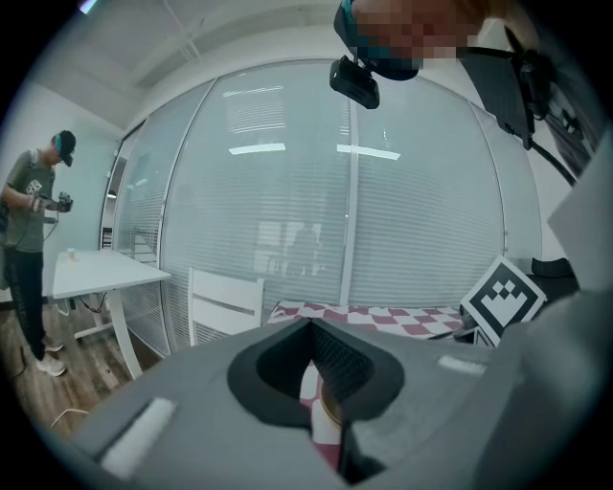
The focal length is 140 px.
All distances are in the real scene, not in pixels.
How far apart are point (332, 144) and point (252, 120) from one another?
0.478 meters

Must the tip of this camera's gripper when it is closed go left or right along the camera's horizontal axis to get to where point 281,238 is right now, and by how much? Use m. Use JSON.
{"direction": "left", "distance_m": 0.117}

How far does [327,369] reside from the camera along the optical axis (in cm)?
8.2

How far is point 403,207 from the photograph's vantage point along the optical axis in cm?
54.8

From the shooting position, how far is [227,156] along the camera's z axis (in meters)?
0.624

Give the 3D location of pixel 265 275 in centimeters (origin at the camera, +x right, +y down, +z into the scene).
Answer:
(-17.7, 12.5, 59.2)

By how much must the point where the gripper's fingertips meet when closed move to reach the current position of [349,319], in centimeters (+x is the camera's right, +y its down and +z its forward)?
(12.8, 18.8, 32.4)

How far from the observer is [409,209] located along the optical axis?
1.788 feet

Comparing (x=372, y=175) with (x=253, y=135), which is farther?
(x=253, y=135)

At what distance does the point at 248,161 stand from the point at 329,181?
1.328 ft

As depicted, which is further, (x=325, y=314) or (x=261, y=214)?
(x=261, y=214)

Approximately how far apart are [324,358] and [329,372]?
1.1cm

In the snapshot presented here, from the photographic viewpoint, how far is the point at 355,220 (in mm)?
557

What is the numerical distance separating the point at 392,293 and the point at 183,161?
53.14 inches

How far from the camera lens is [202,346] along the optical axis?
2.20 inches

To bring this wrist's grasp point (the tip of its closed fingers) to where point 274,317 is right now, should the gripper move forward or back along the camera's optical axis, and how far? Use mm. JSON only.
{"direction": "forward", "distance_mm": 298}

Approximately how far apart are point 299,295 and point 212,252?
45.9cm

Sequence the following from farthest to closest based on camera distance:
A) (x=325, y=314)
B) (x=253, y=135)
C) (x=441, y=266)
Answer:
(x=253, y=135) > (x=441, y=266) > (x=325, y=314)

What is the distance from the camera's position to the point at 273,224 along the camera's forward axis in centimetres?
59.4

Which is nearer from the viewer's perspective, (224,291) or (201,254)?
(224,291)

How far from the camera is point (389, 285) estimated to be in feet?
1.796

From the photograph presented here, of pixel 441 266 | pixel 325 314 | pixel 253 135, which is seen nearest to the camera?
pixel 325 314

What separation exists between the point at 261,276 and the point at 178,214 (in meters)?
0.611

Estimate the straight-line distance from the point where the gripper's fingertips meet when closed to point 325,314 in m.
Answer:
0.392

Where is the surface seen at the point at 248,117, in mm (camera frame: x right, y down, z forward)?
(-333, -727, 621)

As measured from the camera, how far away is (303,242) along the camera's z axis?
0.582 metres

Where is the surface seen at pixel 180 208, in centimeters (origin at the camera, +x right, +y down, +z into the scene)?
(-71.5, -21.2, 64.6)
